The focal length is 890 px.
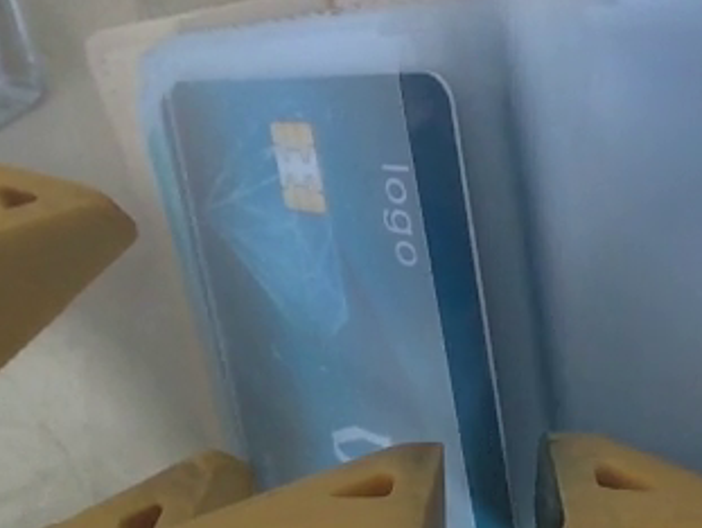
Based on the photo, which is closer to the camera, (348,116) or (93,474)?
(348,116)

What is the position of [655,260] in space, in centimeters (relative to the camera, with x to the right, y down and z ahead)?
(3.1, 0.0, 8.7)

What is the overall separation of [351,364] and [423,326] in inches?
0.63

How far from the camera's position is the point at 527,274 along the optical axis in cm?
9.8

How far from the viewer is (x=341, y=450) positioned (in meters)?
0.121

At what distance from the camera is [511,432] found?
4.04 inches

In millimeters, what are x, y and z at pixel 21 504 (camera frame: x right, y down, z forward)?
(-102, 75, 310)

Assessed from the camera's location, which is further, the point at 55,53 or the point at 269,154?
the point at 55,53

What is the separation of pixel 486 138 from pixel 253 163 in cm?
3.3

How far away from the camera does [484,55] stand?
0.092m

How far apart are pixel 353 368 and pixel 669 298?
41 millimetres

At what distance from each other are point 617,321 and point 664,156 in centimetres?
1.9

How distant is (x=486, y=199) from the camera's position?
3.74 inches

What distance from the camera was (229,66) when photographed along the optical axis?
113mm

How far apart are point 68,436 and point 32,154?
8.0 cm

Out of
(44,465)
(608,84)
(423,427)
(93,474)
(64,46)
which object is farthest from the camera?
(44,465)

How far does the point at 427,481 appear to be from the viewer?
83 millimetres

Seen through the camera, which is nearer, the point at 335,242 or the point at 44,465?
the point at 335,242

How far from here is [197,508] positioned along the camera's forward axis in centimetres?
12.7

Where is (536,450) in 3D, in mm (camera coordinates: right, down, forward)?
(21, 21, 104)

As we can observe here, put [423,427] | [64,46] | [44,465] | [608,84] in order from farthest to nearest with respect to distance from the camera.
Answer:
[44,465], [64,46], [423,427], [608,84]

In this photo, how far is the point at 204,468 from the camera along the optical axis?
0.131 meters

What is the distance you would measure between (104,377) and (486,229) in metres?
0.145
